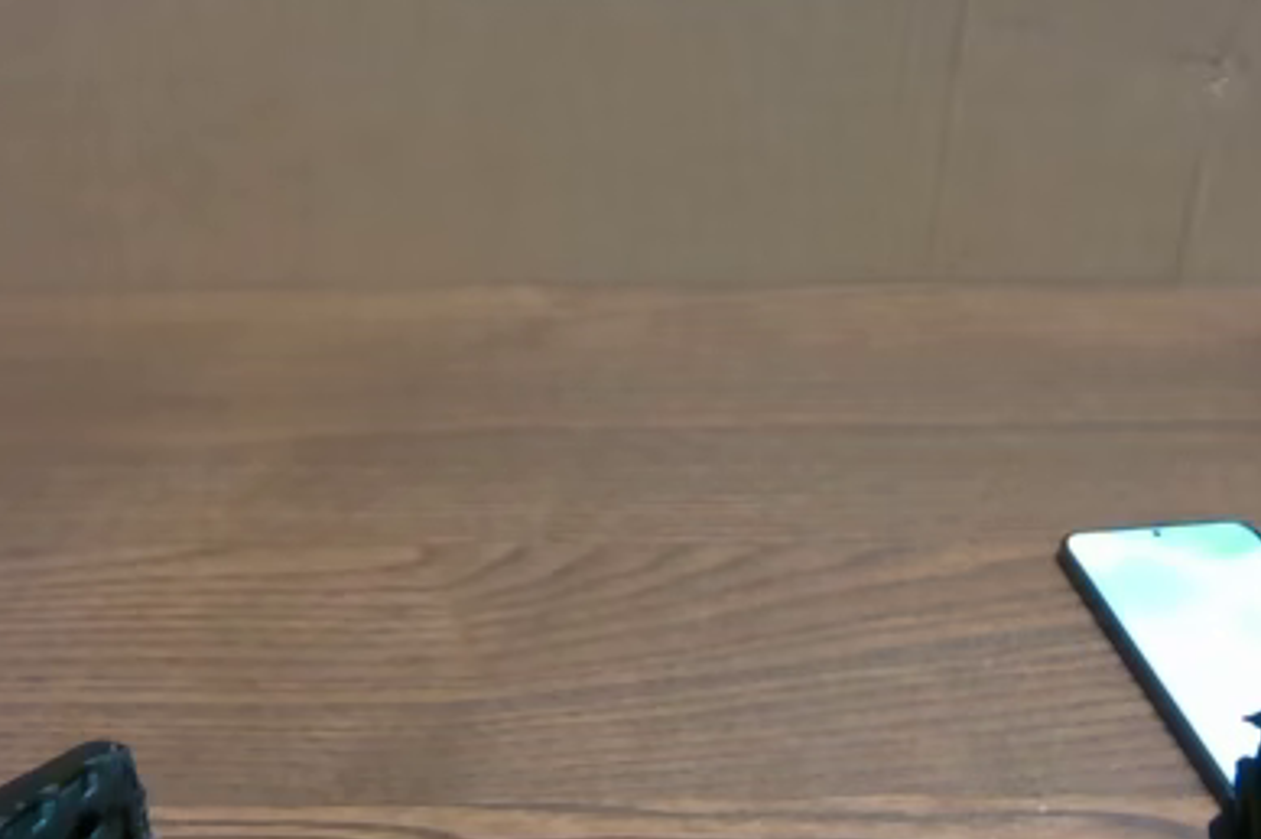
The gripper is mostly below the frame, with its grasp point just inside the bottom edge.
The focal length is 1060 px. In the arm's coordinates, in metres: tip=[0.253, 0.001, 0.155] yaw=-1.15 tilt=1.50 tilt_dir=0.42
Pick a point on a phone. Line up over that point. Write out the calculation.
Phone: pixel (1230, 639)
Spot straight below the gripper: below the picture
Offset right in the picture ≈ 0.188 m
Offset up in the picture ≈ 0.197 m
Picture right, in the arm's axes = (cos(yaw), sin(yaw)) = (cos(-1.15), sin(-1.15)) = (0.408, -0.913)
Picture up, in the arm's axes = (-sin(yaw), cos(yaw)) = (0.913, 0.408)
Move = offset right · picture right + offset up · picture up = 0.188 · (0.408, -0.913) + 0.197 · (0.913, 0.408) = (0.257, -0.091) m
Goal = tip + move = (0.253, 0.001) + (0.257, -0.091) = (0.510, -0.090) m
Length of the move = √(0.257² + (-0.091)²) = 0.273 m
Lined up already (within 0.02 m)? 0.273 ≥ 0.02, so no
